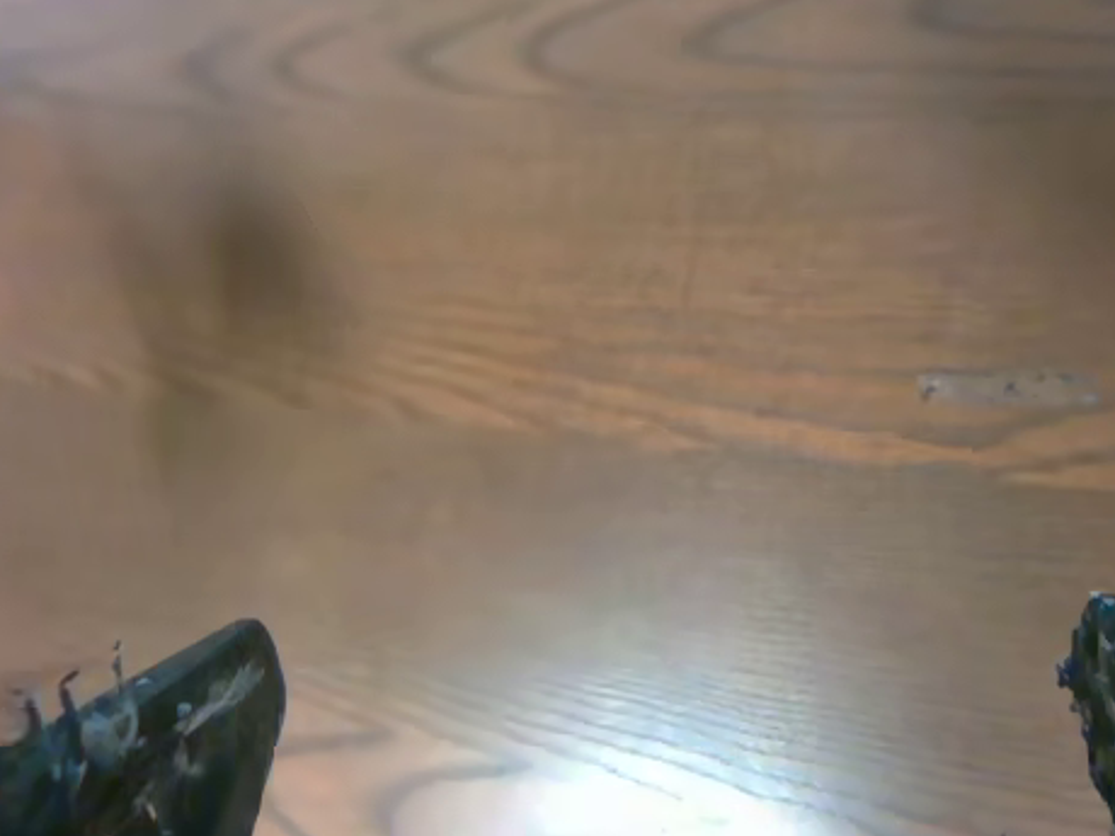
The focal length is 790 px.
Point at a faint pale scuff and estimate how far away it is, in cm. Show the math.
Pixel: (1007, 388)
Opposite edges: (919, 388), (1096, 388)
Size in pixels = 1096 - 919 = 177 px
Real size ≈ 8.2 cm
Depth = focal length × real size / size in pixels = 790 × 8.2 / 177 = 36.6 cm
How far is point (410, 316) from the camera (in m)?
0.50
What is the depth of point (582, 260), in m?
0.47
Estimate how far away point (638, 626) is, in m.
0.42
